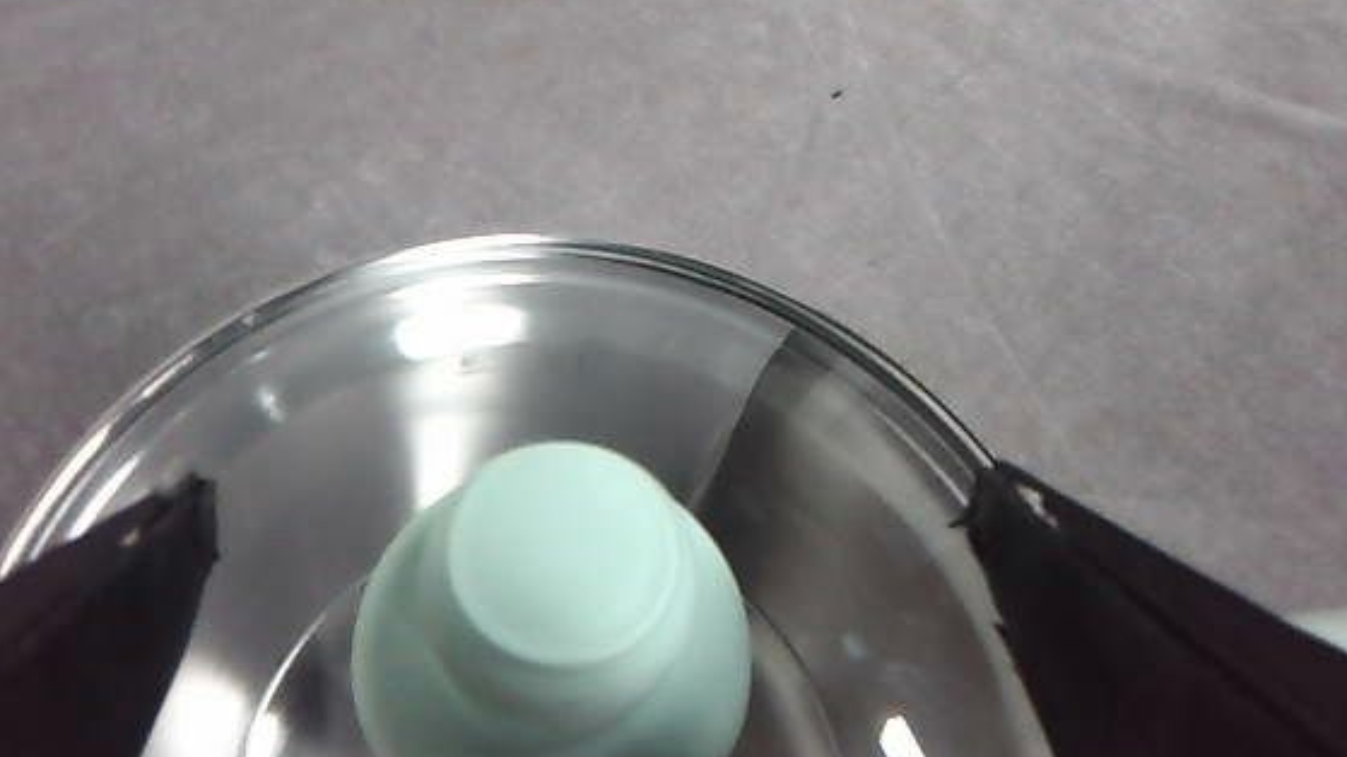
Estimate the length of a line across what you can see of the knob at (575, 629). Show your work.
True size: about 5.0 cm
Opposite edges: (353, 629), (748, 629)
Apparent size = 748 - 353 = 395 px
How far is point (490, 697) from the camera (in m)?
0.12
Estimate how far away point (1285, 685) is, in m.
0.08
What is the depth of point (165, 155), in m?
0.40
